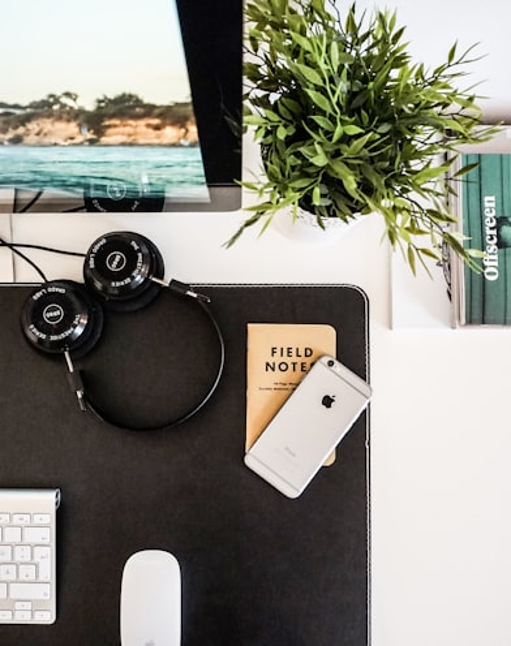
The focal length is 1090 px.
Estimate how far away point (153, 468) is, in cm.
108.0
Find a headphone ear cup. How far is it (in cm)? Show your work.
Pixel: (61, 318)
Edges: (24, 305), (101, 331)
Size in the image = sqrt((101 - 24)^2 + (331 - 305)^2) = 81 px
Physical size ≈ 7.9 cm
Depth = focal length * physical size / size in the image = 1090 * 7.9 / 81 = 106.3 cm
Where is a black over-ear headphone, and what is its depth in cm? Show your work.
Pixel: (110, 289)
Edges: (21, 315), (209, 300)
Size in the image = sqrt((209 - 21)^2 + (315 - 300)^2) = 189 px
Physical size ≈ 18.4 cm
Depth = focal length * physical size / size in the image = 1090 * 18.4 / 189 = 106.1 cm
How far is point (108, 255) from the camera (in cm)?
106.2
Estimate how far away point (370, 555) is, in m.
1.081
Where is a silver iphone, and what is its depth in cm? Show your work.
Pixel: (309, 426)
Edges: (267, 481), (350, 370)
Size in the image = sqrt((350 - 267)^2 + (481 - 370)^2) = 139 px
Physical size ≈ 13.6 cm
Depth = focal length * physical size / size in the image = 1090 * 13.6 / 139 = 106.6 cm
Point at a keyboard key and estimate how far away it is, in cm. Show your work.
Pixel: (29, 590)
Edges: (9, 590), (48, 591)
Size in the image = sqrt((48 - 9)^2 + (591 - 590)^2) = 39 px
Physical size ≈ 3.8 cm
Depth = focal length * physical size / size in the image = 1090 * 3.8 / 39 = 106.2 cm
